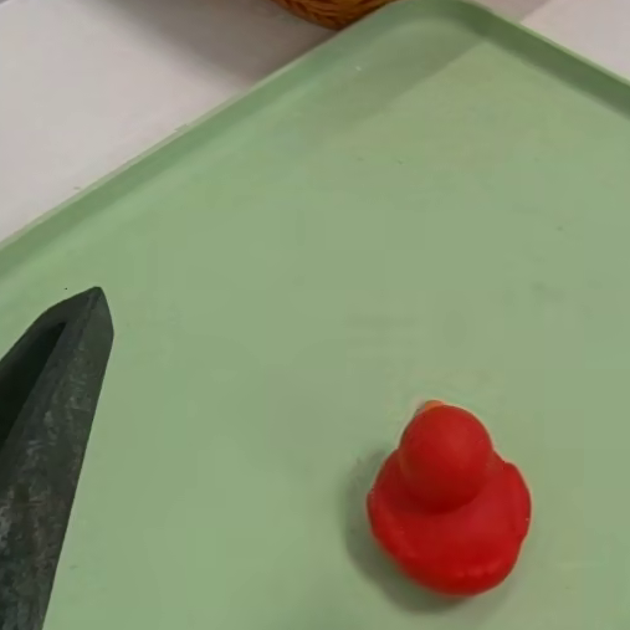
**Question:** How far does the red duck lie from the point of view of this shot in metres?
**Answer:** I'd estimate 0.217 m.

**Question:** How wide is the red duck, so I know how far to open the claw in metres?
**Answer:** About 0.044 m, judging by the image.

